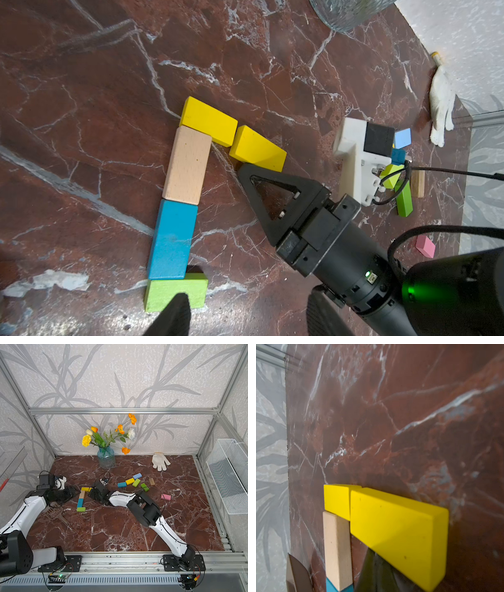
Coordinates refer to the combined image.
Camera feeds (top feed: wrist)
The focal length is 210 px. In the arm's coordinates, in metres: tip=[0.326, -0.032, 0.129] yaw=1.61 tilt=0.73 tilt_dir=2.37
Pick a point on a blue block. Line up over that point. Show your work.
Blue block: at (172, 238)
Where the gripper would land: (183, 247)
Error right in the picture ≈ -0.010 m
Error up in the picture ≈ 0.008 m
Picture right, in the arm's axes = (cos(yaw), sin(yaw)) = (cos(1.61), sin(1.61)) = (-0.039, 0.999)
Picture up, in the arm's axes = (-sin(yaw), cos(yaw)) = (-0.999, -0.039)
Move = error right × picture right + error up × picture up = -0.010 × (-0.039, 0.999) + 0.008 × (-0.999, -0.039) = (-0.008, -0.010) m
New position = tip + move = (0.326, -0.032) + (-0.008, -0.010) = (0.318, -0.042) m
Length of the move = √((-0.008)² + (-0.010)²) = 0.013 m
Lined up before moving (within 0.02 m)? 0.013 < 0.02, so yes
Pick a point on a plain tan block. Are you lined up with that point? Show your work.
Plain tan block: at (187, 165)
Where the gripper would land: (183, 247)
Error right in the picture ≈ 0.003 m
Error up in the picture ≈ 0.066 m
Picture right, in the arm's axes = (cos(yaw), sin(yaw)) = (cos(1.61), sin(1.61)) = (-0.039, 0.999)
Picture up, in the arm's axes = (-sin(yaw), cos(yaw)) = (-0.999, -0.039)
Move = error right × picture right + error up × picture up = 0.003 × (-0.039, 0.999) + 0.066 × (-0.999, -0.039) = (-0.066, 0.000) m
New position = tip + move = (0.326, -0.032) + (-0.066, 0.000) = (0.260, -0.032) m
Length of the move = √((-0.066)² + 0.000²) = 0.066 m
Lined up (within 0.02 m)? 0.066 ≥ 0.02, so no
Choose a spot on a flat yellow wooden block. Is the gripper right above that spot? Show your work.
Flat yellow wooden block: at (257, 147)
Where the gripper would land: (183, 247)
Error right in the picture ≈ 0.074 m
Error up in the picture ≈ 0.086 m
Picture right, in the arm's axes = (cos(yaw), sin(yaw)) = (cos(1.61), sin(1.61)) = (-0.039, 0.999)
Picture up, in the arm's axes = (-sin(yaw), cos(yaw)) = (-0.999, -0.039)
Move = error right × picture right + error up × picture up = 0.074 × (-0.039, 0.999) + 0.086 × (-0.999, -0.039) = (-0.089, 0.071) m
New position = tip + move = (0.326, -0.032) + (-0.089, 0.071) = (0.237, 0.039) m
Length of the move = √((-0.089)² + 0.071²) = 0.114 m
Lined up (within 0.02 m)? 0.114 ≥ 0.02, so no
